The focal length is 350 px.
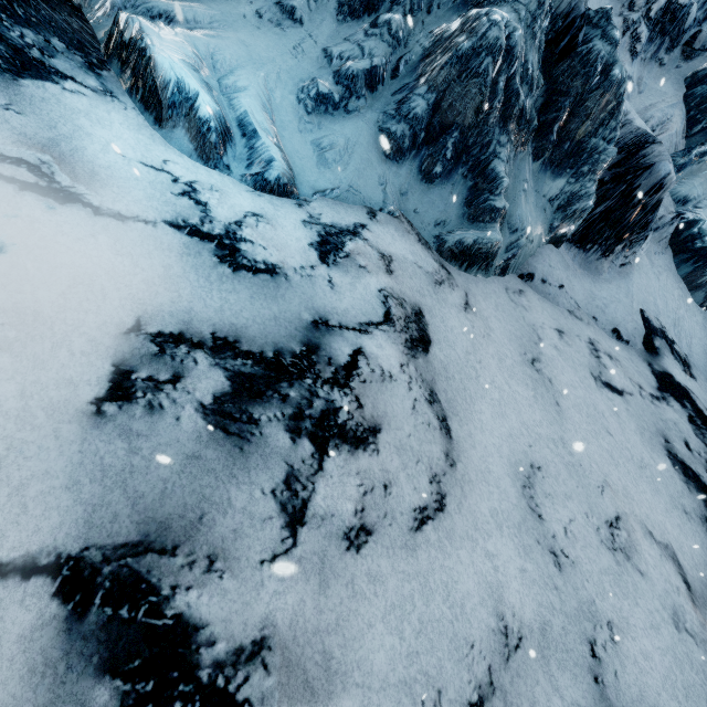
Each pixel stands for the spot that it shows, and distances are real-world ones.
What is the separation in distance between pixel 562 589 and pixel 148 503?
4.63m

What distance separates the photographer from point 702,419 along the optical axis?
8.65 meters

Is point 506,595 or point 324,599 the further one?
point 506,595

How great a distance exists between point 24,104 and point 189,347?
11.7 feet

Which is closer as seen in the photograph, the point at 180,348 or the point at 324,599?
the point at 324,599

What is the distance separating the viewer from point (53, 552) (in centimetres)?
236

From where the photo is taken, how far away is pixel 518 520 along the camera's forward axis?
4438mm

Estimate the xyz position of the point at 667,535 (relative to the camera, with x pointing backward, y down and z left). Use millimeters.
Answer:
(-5957, 3062, -5296)

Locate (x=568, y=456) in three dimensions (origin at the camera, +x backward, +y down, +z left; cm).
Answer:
(-570, 166, -346)

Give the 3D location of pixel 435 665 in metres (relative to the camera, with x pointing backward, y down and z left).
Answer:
(-3.03, 2.67, -0.71)

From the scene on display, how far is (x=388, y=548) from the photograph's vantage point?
10.8 feet

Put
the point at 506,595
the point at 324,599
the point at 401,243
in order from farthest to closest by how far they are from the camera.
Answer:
the point at 401,243, the point at 506,595, the point at 324,599

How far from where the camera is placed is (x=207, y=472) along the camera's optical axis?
293cm

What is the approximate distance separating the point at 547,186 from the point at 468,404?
6712 mm

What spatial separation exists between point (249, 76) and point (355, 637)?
300 inches

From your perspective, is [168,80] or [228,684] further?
[168,80]

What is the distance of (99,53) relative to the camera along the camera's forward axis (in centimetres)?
525

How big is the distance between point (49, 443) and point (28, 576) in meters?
0.87

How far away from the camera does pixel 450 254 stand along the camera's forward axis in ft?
23.3

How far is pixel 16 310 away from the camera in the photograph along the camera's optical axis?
309 centimetres

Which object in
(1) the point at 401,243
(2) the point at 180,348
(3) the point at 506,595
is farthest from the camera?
(1) the point at 401,243

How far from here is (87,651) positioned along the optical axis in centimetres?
218

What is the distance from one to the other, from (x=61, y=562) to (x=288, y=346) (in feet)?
8.23
